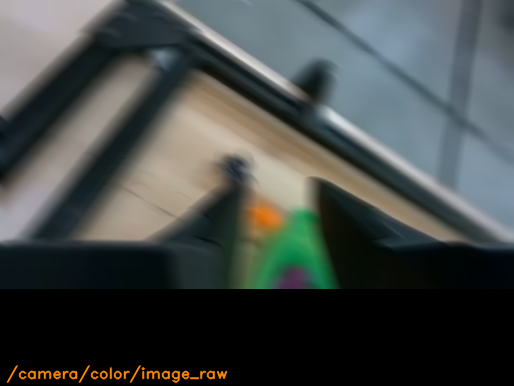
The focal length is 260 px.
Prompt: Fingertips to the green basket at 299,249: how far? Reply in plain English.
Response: Roughly 0.123 m.

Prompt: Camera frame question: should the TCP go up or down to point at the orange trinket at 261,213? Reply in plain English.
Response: Down, as the camera sees it.

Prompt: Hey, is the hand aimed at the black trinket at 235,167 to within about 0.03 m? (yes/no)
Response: no

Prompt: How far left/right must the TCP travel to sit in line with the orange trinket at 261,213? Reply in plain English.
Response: 0.008 m to the left.

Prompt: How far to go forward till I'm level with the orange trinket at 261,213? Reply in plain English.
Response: 0.089 m more.

